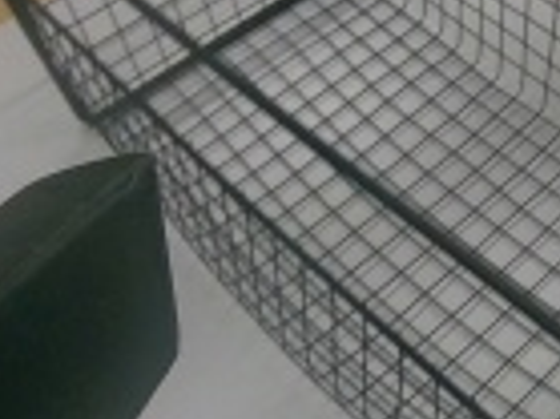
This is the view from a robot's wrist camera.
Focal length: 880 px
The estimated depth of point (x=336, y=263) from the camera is 13 in.
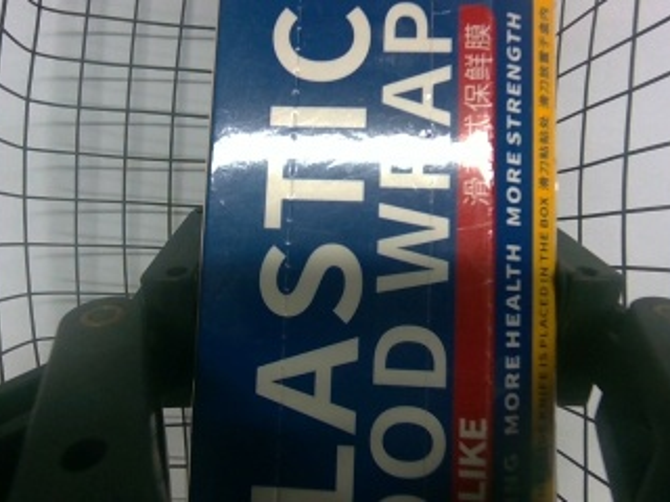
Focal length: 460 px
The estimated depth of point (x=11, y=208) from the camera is 5 in.
